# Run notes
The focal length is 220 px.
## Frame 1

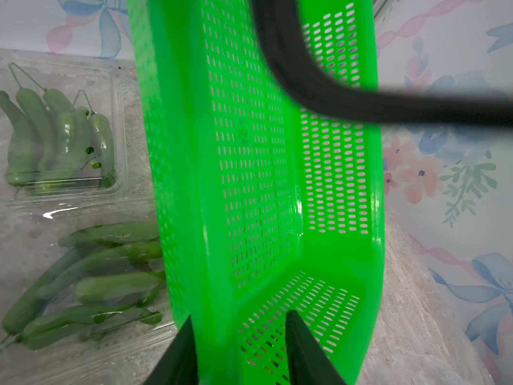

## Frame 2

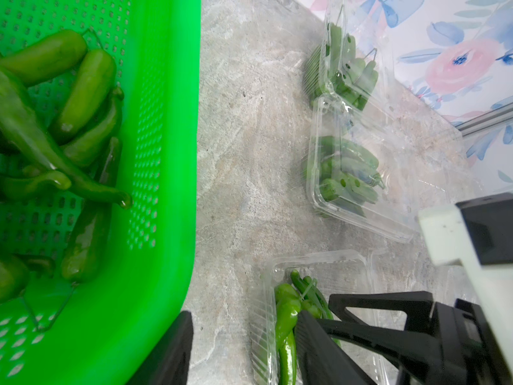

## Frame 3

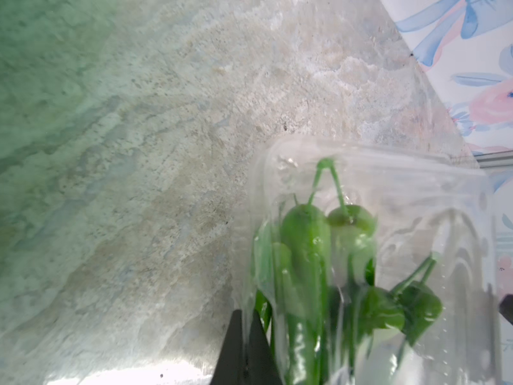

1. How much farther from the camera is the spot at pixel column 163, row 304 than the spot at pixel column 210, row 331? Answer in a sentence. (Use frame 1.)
Along the optical axis, the spot at pixel column 163, row 304 lies beyond the spot at pixel column 210, row 331 by 15.2 centimetres.
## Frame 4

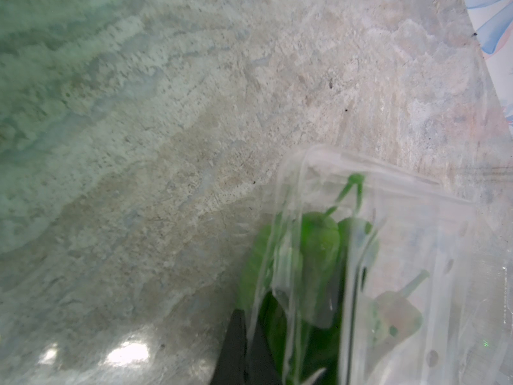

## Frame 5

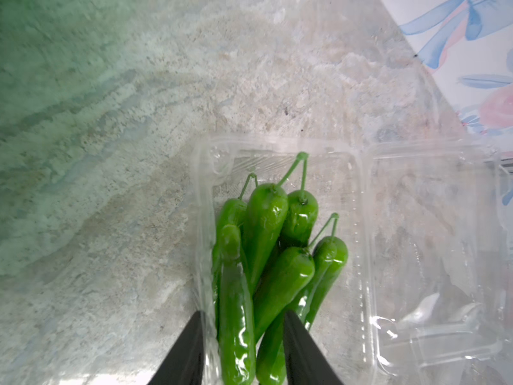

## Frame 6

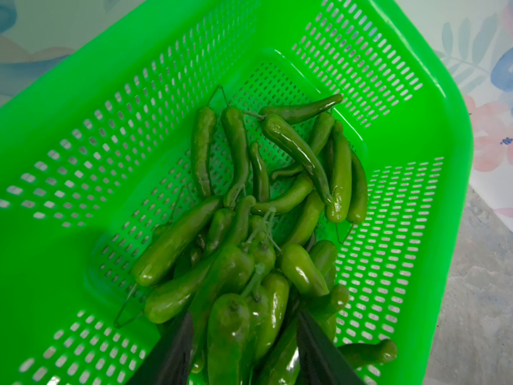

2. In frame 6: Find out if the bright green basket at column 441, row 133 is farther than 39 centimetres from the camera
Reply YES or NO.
NO
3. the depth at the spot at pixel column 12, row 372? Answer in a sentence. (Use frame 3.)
Seen from the camera, the spot at pixel column 12, row 372 lies at a depth of 8.6 centimetres.
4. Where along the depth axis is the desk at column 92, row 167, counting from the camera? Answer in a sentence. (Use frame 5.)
Seen from the camera, the desk at column 92, row 167 lies at a depth of 11.5 centimetres.
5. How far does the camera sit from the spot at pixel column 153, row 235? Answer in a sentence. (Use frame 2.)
The camera is separated from the spot at pixel column 153, row 235 by 11.0 centimetres.
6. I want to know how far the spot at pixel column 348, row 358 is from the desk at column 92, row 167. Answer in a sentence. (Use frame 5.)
The direct distance between the spot at pixel column 348, row 358 and the desk at column 92, row 167 works out to 28.0 centimetres.
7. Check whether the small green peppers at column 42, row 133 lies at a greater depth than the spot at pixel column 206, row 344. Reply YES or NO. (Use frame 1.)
YES
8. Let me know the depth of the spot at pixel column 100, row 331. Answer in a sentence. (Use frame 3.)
Along the camera's viewing axis, the spot at pixel column 100, row 331 is 10.5 centimetres out.
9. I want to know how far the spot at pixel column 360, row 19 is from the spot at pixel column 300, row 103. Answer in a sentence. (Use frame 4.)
Measured point to point, the spot at pixel column 360, row 19 and the spot at pixel column 300, row 103 are 9.2 centimetres apart.
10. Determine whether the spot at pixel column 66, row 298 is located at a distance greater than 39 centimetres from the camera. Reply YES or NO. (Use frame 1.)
NO
